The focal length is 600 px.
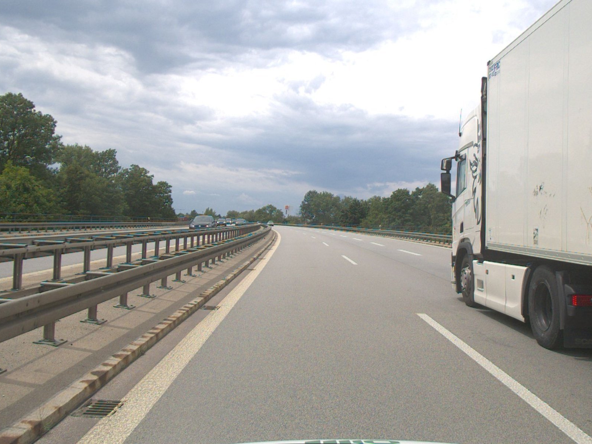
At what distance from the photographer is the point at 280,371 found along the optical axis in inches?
243

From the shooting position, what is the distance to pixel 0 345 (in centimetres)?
461

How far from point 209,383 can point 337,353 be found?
182 centimetres

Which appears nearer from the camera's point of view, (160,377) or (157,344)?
(160,377)

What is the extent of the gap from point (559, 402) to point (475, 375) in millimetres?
1095

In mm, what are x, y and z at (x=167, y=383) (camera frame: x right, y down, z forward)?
(-1210, 1450, 5710)

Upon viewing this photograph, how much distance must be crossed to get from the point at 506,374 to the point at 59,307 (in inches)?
176

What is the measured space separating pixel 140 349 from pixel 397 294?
7.01m

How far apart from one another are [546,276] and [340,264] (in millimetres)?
13932

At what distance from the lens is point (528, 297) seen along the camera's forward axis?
8.09m

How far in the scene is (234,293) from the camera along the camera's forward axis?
1277 cm

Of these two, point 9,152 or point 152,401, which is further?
point 9,152

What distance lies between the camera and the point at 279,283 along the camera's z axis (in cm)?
1482

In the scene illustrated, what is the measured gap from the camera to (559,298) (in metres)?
7.02

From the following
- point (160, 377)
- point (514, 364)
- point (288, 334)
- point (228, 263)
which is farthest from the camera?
point (228, 263)

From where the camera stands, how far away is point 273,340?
7745 millimetres

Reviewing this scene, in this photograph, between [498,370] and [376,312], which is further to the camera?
[376,312]

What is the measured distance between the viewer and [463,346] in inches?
293

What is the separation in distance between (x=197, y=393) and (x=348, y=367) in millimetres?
1625

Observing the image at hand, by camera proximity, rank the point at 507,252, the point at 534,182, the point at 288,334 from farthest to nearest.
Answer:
the point at 507,252 → the point at 288,334 → the point at 534,182

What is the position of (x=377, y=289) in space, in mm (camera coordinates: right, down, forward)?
(1871, 1469, 13607)

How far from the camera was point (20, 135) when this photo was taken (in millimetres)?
80326

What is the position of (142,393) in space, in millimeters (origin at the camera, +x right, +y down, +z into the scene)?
(-1367, 1461, 5401)
